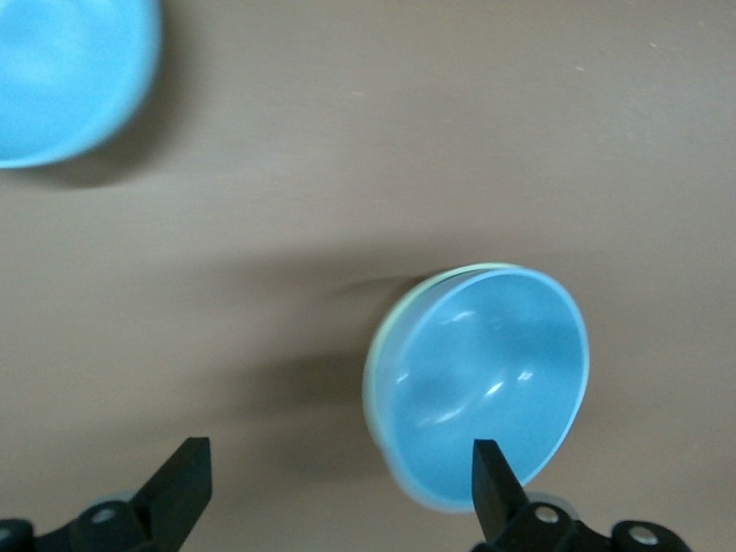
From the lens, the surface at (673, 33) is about 312 millimeters away.
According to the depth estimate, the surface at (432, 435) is 301 millimeters from the camera.
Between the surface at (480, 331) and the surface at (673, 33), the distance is 251 millimeters.
